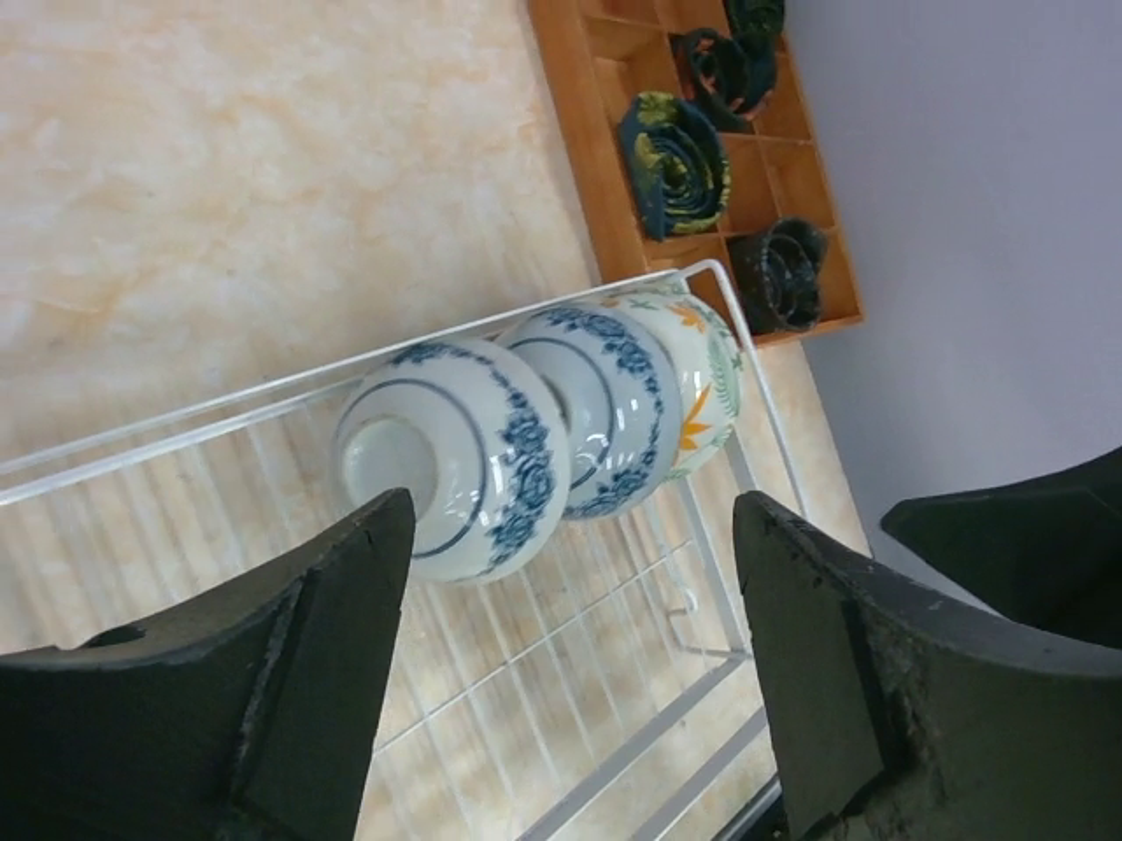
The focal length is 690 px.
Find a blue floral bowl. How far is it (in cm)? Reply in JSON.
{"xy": [453, 421], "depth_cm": 27.5}
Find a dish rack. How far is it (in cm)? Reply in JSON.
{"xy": [544, 682], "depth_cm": 43.1}
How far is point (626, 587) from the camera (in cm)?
48.0
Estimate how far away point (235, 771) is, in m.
0.073
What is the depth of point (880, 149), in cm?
60.4
